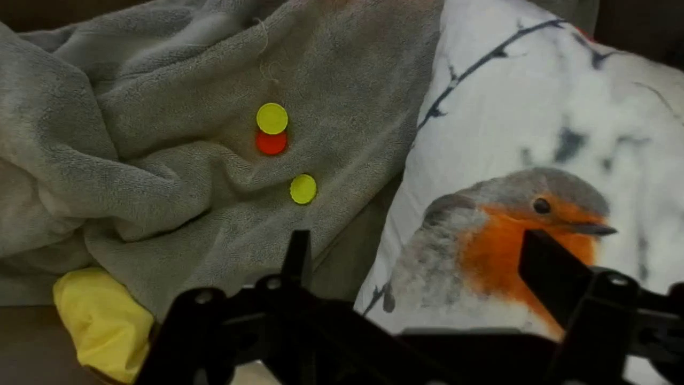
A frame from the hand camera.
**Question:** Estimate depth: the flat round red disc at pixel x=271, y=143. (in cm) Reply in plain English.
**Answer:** That's 41.0 centimeters.

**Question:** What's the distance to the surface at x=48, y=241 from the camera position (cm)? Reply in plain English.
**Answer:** Approximately 39.3 centimeters.

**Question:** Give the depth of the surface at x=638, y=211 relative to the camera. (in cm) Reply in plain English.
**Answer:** 22.1 centimeters, roughly.

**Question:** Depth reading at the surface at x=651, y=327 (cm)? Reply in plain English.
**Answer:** It's about 11.3 centimeters away.

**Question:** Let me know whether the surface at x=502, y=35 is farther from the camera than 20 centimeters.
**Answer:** Yep

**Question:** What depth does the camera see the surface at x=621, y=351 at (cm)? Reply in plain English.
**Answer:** About 8.1 centimeters.

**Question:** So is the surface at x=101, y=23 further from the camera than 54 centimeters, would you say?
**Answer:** Nope

